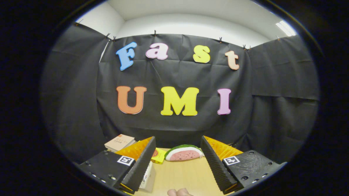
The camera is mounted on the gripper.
### Could you estimate how far the yellow box at (159, 155) is from the camera?
a: 108 inches
b: 50 inches
c: 23 inches
c

### checking depth order, the spot at (135, 139) or the watermelon-slice toy at (184, 152) nearer the camera?
a: the watermelon-slice toy at (184, 152)
b: the spot at (135, 139)
a

### Estimate how far from the lens the spot at (180, 133) is.
a: 33 inches
b: 16 inches
a

